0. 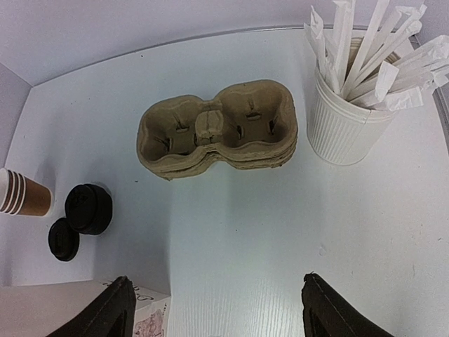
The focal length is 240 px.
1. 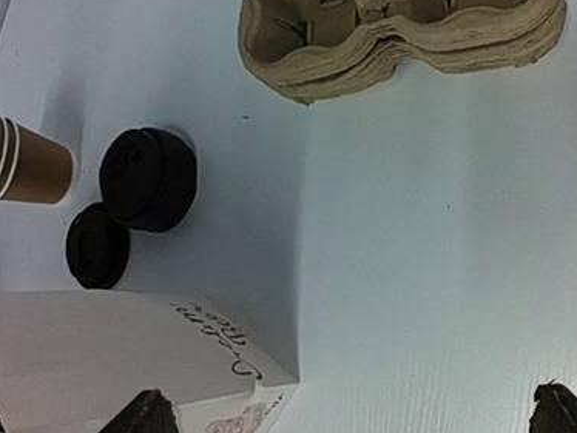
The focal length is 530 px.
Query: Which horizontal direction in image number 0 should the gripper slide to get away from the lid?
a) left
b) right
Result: b)
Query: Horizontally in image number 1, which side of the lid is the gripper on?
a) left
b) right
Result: b)
